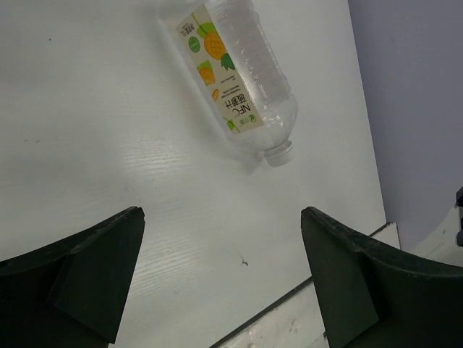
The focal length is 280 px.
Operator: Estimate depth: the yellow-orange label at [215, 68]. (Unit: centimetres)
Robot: I'd estimate 30.5 centimetres.
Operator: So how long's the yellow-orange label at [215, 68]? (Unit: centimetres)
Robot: Probably 13.3 centimetres.
